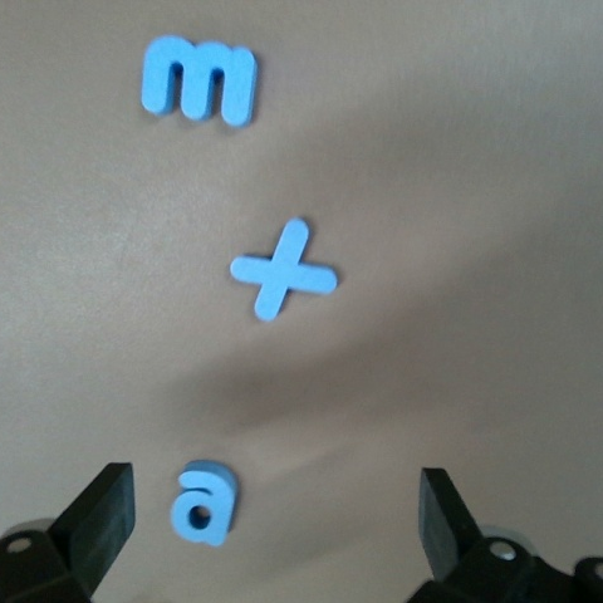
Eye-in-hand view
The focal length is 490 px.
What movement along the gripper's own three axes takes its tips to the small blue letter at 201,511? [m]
left 0.035 m, down 0.028 m, forward 0.038 m

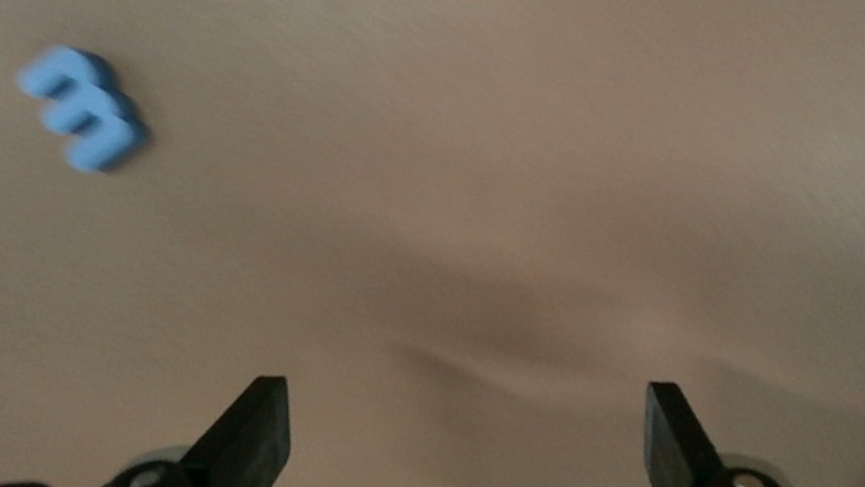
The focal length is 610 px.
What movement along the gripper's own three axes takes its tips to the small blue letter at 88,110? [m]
left 0.122 m, up 0.082 m, forward 0.033 m

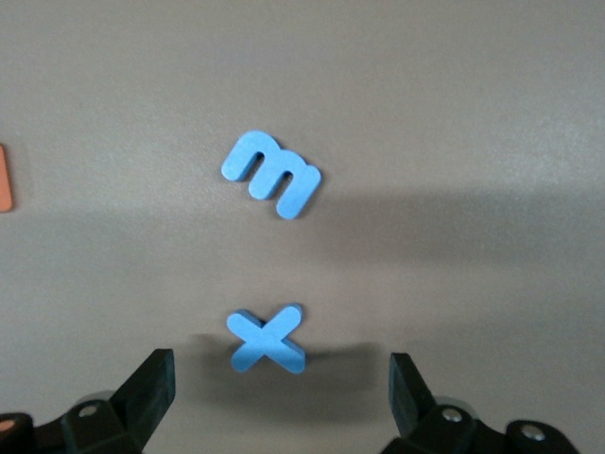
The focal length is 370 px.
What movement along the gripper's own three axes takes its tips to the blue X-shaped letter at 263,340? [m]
left 0.007 m, up 0.017 m, back 0.008 m

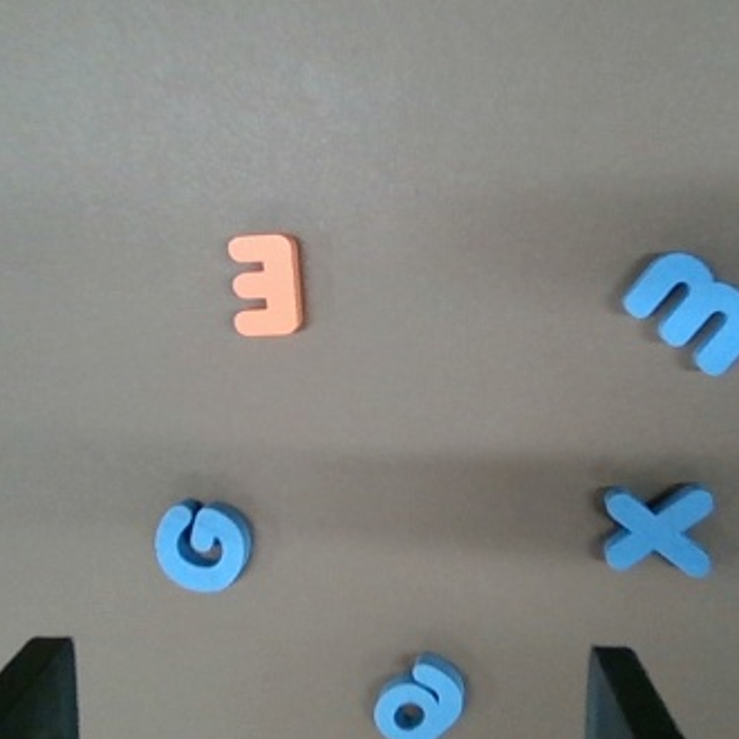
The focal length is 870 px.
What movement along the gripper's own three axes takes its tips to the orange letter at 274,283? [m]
left 0.026 m, up 0.076 m, forward 0.116 m

